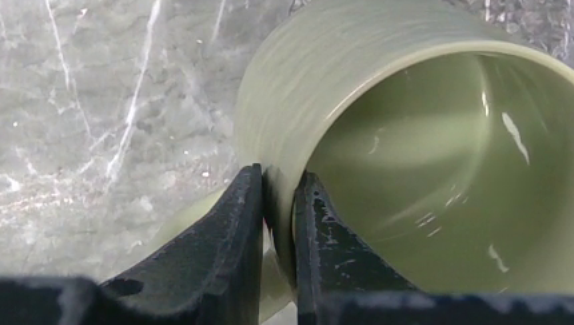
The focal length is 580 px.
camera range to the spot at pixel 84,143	29.0 centimeters
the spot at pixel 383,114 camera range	21.1 centimeters
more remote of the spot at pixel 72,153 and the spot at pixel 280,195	the spot at pixel 72,153
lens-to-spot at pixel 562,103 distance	15.7 centimeters
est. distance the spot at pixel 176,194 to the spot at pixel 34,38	10.3 centimeters
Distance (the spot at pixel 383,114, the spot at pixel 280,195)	10.0 centimeters
